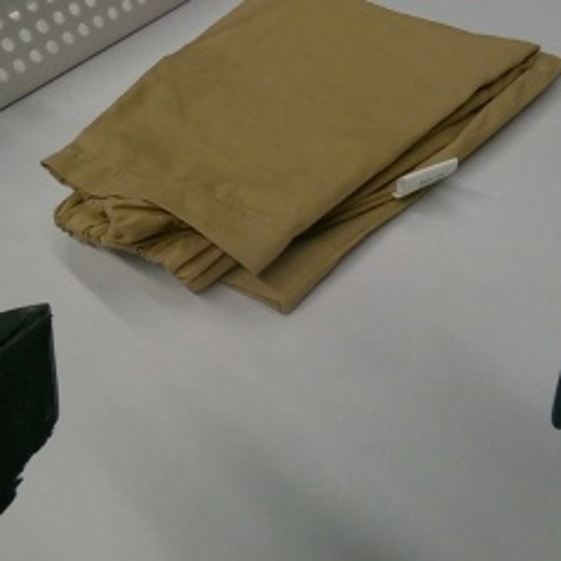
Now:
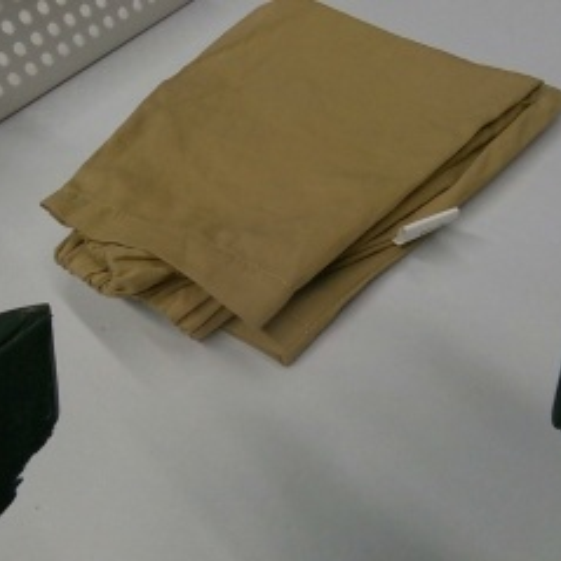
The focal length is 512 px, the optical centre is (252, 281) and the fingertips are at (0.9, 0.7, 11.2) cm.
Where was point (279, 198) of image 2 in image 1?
[278, 156]
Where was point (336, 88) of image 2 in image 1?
[335, 59]
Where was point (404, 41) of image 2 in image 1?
[402, 16]
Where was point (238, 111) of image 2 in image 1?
[238, 83]
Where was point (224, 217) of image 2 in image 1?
[223, 174]
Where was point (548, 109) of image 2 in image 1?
[545, 73]
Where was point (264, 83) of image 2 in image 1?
[263, 58]
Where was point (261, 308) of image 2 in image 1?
[260, 252]
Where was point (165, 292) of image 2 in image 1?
[164, 243]
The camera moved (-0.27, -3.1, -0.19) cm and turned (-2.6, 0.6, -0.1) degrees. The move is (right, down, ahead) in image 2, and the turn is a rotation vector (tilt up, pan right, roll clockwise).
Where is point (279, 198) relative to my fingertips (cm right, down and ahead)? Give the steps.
In image 1: (278, 156)
Lens distortion: small
Without the rotation = (278, 156) rotated by (2.6, -0.6, 0.1) degrees = (273, 131)
Shift in y = 131 − 198 = -67 px
Pixels from centre = 131 − 281 = -150 px
Depth = (focal length × move down − pixels from centre × move ahead) / shift = (512 × (-3.1) − (-150) × (-0.19)) / (-67) = (-1587.2 − 28.5) / (-67) = -1615.7 / (-67) = 24.1 cm
Right of the camera = (x − centre x) × depth / focal length = (279 − 252) × 24.1 / 512 = 1.3 cm
Down from the camera = (y − centre y) × depth / focal length = (198 − 281) × 24.1 / 512 = -3.9 cm
From the fingertips = (right, down, depth) − fingertips = (1.3, -3.9, 24.1) − (0.9, 0.7, 11.2) = (0.4, -4.6, 12.9) cm
Between the fingers? no
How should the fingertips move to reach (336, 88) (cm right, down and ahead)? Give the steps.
In image 1: (335, 59)
Lens distortion: small
Without the rotation = (335, 59) rotated by (2.6, -0.6, 0.1) degrees = (332, 31)
Shift in y = 31 − 88 = -57 px
Pixels from centre = 31 − 281 = -250 px
Depth = (focal length × move down − pixels from centre × move ahead) / shift = (512 × (-3.1) − (-250) × (-0.19)) / (-57) = (-1587.2 − 47.5) / (-57) = -1634.7 / (-57) = 28.7 cm
Right of the camera = (x − centre x) × depth / focal length = (336 − 252) × 28.7 / 512 = 4.7 cm
Down from the camera = (y − centre y) × depth / focal length = (88 − 281) × 28.7 / 512 = -10.8 cm
From the fingertips = (right, down, depth) − fingertips = (4.7, -10.8, 28.7) − (0.9, 0.7, 11.2) = (3.8, -11.5, 17.5) cm
Between the fingers? no
